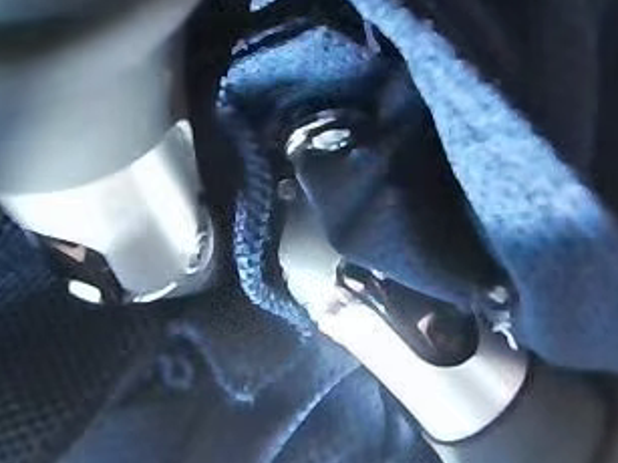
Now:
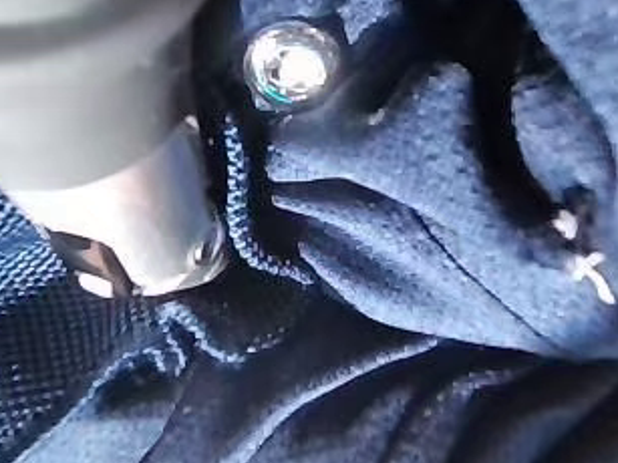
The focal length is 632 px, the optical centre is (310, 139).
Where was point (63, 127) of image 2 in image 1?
moved
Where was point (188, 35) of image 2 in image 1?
on the gripper
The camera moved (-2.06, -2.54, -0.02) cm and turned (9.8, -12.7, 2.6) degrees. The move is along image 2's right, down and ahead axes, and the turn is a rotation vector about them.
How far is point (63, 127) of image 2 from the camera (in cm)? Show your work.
In image 1: it moved, so can't triangulate
Depth by eye ≈ 7.3 cm
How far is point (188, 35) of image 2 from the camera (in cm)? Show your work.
In image 1: it moves with the camera, so can't triangulate
Depth by eye ≈ 7.3 cm
